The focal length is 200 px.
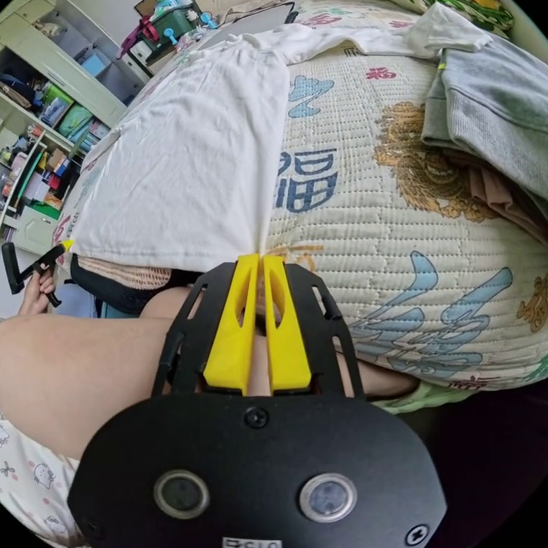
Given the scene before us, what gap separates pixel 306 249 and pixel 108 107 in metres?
5.645

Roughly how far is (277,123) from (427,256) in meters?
0.411

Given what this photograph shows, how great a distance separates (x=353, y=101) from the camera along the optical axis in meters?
0.368

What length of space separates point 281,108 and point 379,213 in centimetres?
36.0

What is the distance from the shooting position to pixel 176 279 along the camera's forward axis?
429 millimetres

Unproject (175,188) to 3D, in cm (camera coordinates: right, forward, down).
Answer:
(-23.9, 43.1, -20.9)

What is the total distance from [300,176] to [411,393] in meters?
0.579

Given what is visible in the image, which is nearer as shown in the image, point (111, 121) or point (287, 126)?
point (287, 126)

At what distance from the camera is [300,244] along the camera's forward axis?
0.331 meters

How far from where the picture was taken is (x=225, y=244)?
35.2 cm

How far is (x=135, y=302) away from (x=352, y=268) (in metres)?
0.507

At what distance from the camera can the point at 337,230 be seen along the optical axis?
31.4 cm

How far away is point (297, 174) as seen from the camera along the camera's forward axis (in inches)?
14.53

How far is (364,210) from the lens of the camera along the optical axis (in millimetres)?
303

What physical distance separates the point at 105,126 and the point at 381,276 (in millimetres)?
5693

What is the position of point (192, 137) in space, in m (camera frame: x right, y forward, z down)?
(-0.227, 0.465, -0.387)

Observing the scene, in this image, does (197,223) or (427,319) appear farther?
(197,223)

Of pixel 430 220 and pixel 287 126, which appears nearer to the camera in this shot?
pixel 430 220

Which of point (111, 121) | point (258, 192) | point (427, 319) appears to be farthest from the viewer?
point (111, 121)

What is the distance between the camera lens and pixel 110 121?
108.25 inches

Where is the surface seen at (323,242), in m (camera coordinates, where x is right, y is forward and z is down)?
(0.080, 0.320, -0.050)

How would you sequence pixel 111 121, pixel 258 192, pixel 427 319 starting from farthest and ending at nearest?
pixel 111 121
pixel 258 192
pixel 427 319

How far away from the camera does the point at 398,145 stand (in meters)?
0.302
